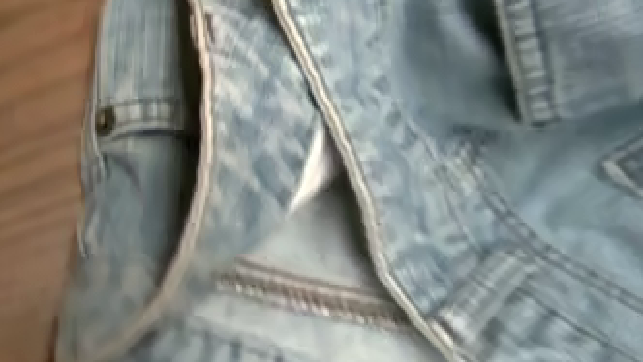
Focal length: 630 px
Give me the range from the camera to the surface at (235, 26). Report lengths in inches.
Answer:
Its depth is about 7 inches.
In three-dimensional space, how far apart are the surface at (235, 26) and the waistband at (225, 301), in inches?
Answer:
~3 inches
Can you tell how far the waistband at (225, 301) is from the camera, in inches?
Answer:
8 inches or so.
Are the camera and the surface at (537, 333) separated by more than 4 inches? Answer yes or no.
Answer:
Yes.
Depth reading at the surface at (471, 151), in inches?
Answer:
Roughly 9 inches from the viewpoint.
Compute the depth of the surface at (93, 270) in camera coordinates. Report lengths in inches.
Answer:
Roughly 7 inches from the viewpoint.
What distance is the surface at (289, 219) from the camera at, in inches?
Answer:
It's 9 inches away.
